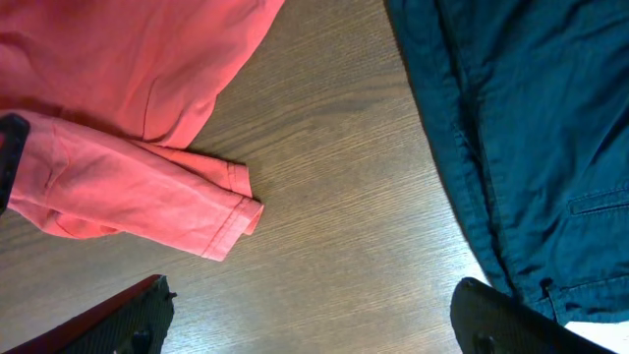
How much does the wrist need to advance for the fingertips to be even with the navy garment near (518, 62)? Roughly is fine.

18 cm

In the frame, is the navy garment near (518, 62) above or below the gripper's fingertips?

above

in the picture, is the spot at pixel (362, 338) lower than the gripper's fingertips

yes

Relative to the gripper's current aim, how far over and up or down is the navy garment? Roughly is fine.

right by 15 cm, then up by 5 cm

